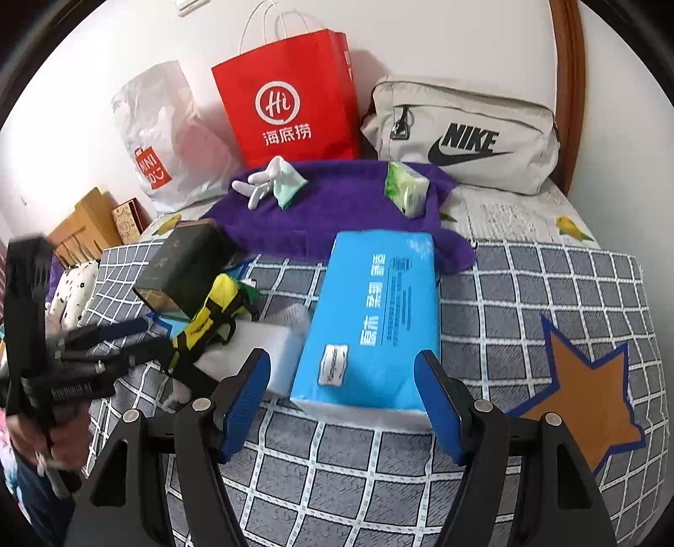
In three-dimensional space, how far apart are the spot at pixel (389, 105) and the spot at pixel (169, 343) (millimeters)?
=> Roughly 444 mm.
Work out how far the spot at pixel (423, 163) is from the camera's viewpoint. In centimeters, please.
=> Roughly 35.8 cm.
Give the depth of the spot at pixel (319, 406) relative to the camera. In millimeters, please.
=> Roughly 140 mm.
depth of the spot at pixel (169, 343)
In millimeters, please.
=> Roughly 163 mm.
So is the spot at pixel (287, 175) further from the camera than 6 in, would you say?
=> Yes.
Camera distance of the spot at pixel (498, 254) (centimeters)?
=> Roughly 24.6 cm.
